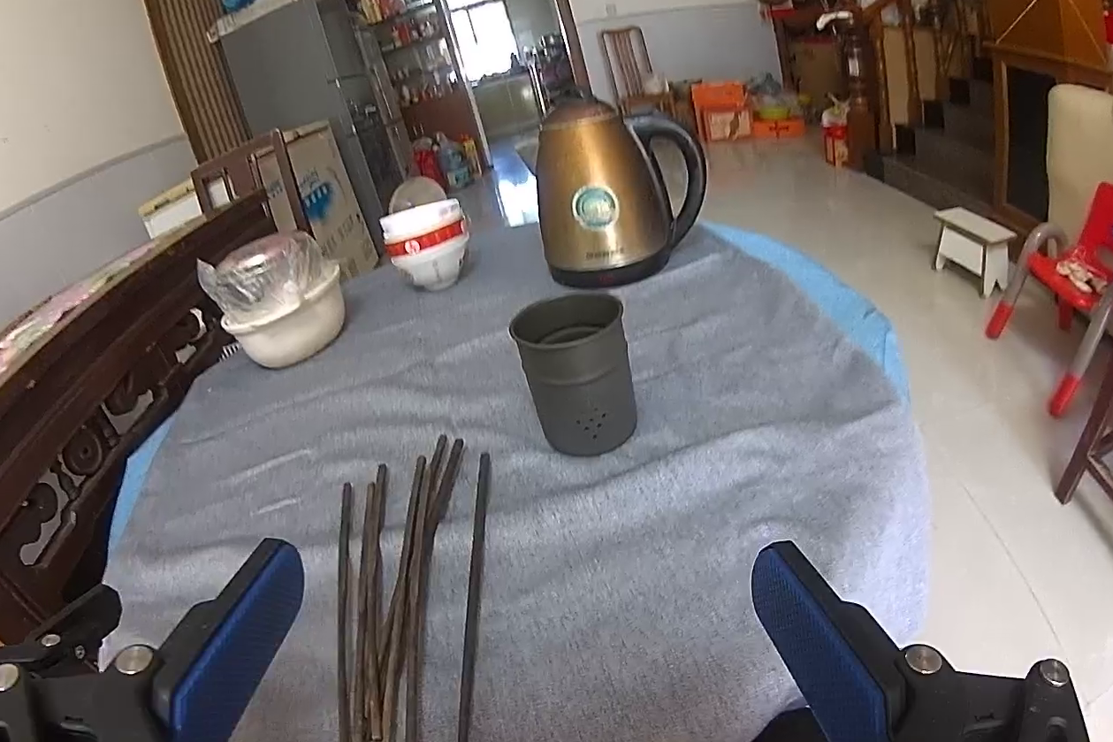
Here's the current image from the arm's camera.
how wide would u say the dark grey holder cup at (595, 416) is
7.1 centimetres
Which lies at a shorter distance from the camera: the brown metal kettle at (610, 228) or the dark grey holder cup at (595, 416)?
the dark grey holder cup
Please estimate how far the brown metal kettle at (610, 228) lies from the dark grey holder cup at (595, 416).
28.8 centimetres
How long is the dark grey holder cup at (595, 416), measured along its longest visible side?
12.1 centimetres
